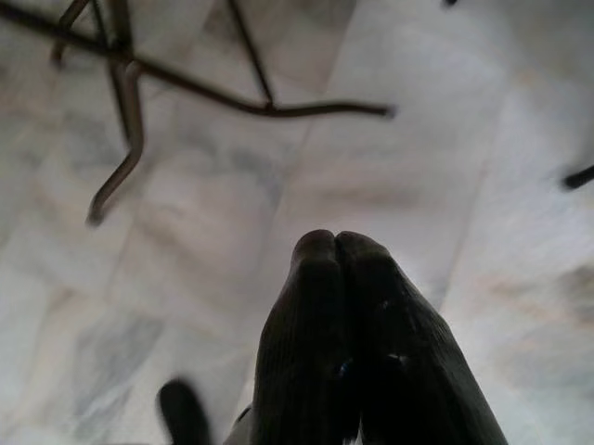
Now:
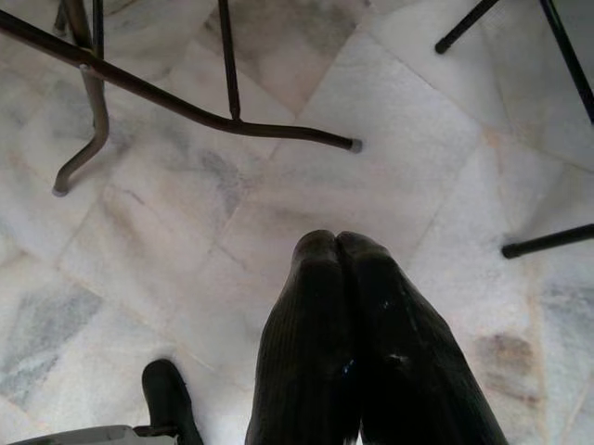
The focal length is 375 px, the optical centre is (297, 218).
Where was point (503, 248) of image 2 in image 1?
[563, 181]
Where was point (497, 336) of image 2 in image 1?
[578, 270]
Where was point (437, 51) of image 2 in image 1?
[446, 5]
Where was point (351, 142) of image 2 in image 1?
[382, 109]
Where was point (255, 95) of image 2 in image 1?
[273, 85]
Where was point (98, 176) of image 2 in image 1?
[130, 198]
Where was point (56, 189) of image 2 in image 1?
[91, 219]
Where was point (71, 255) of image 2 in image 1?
[119, 283]
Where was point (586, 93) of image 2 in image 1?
out of view
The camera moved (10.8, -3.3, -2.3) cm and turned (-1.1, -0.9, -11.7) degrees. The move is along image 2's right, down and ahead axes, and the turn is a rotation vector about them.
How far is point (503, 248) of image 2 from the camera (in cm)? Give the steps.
In image 1: (563, 181)
Lens distortion: small
Without the rotation = (563, 181) rotated by (1.1, 0.9, 11.7) degrees = (575, 229)
Disparity in x = 575 - 503 = 72 px
Pixels from centre = 575 - 297 = 278 px
Depth = (focal length * move right - pixels from centre * move ahead) / disparity = (375 * 10.8 - 278 * (-2.3)) / 72 = (4050 - (-639.4)) / 72 = 4689.4 / 72 = 65.1 cm
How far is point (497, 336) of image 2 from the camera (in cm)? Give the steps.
In image 1: (578, 270)
Lens distortion: small
Without the rotation = (578, 270) rotated by (1.1, 0.9, 11.7) degrees = (570, 320)
Disparity in x = 570 - 497 = 73 px
Pixels from centre = 570 - 297 = 273 px
Depth = (focal length * move right - pixels from centre * move ahead) / disparity = (375 * 10.8 - 273 * (-2.3)) / 73 = (4050 - (-627.9)) / 73 = 4677.9 / 73 = 64.1 cm
